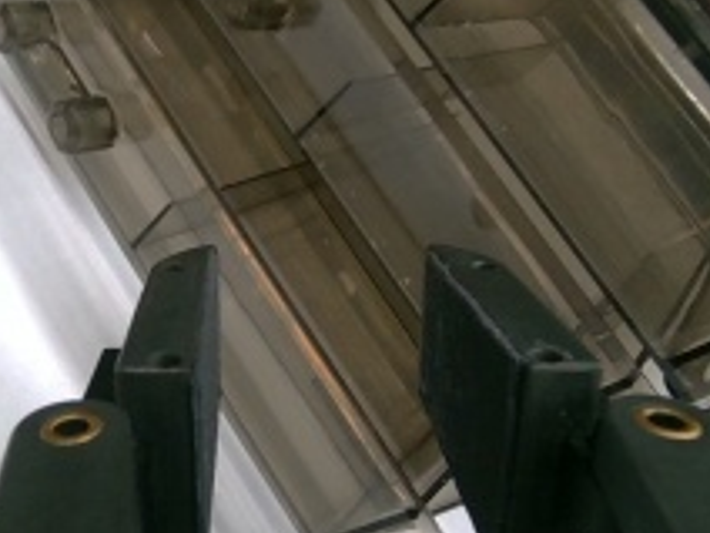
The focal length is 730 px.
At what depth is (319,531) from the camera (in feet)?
0.478

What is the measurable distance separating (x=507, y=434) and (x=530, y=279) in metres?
0.060

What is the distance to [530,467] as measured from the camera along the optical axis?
0.077 m

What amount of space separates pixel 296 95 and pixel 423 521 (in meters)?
0.085

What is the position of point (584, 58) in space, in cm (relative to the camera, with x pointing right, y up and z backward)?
(3.6, 3.3, -12.0)

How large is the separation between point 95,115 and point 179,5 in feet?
0.111

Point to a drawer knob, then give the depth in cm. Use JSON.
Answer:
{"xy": [85, 119], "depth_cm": 13.7}

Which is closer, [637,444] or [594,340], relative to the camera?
[637,444]

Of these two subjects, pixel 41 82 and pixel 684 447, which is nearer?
pixel 684 447

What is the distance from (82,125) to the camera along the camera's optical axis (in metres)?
0.137

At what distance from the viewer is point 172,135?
14.4cm

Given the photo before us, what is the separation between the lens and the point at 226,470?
0.481ft

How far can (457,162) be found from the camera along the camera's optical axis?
0.134m

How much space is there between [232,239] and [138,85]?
38 millimetres

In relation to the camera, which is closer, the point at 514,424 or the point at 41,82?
the point at 514,424

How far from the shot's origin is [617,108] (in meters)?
0.119

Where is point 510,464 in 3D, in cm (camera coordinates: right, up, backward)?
(1.6, -2.0, -7.7)

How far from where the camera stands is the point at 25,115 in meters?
0.154
